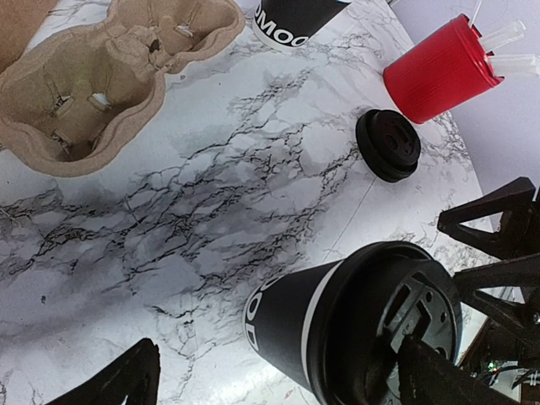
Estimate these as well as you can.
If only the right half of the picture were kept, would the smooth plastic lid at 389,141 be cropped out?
no

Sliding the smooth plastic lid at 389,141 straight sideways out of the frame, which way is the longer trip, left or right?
left

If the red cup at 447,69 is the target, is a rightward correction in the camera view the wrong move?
no

